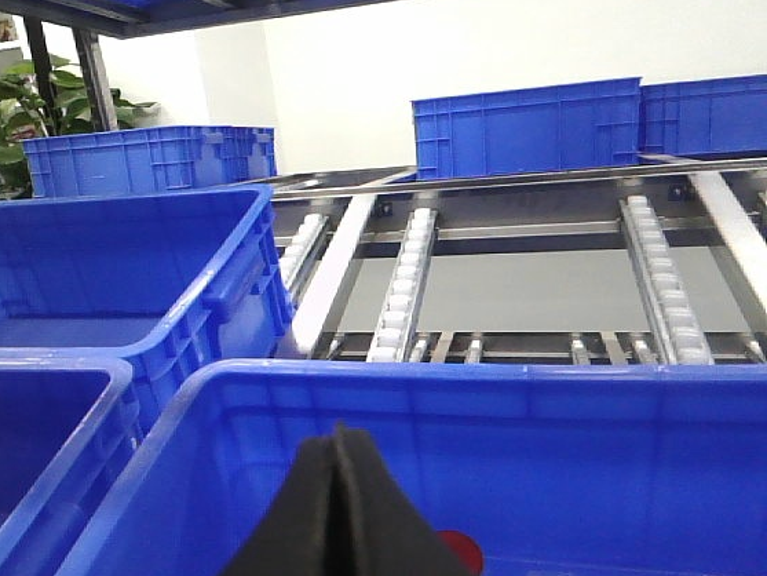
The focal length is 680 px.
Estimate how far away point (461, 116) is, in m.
1.41
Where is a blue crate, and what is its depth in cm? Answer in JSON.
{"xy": [150, 160], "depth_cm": 158.6}
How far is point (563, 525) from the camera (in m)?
0.45
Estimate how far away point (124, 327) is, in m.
0.86
